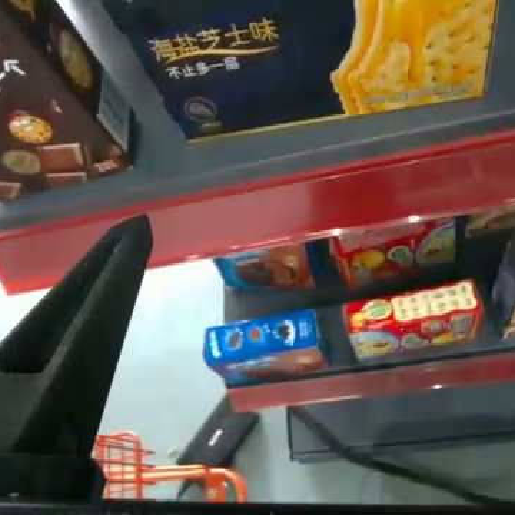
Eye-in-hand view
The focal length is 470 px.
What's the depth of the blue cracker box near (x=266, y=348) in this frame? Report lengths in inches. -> 20.8 in
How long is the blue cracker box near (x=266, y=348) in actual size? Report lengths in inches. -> 5.3 in
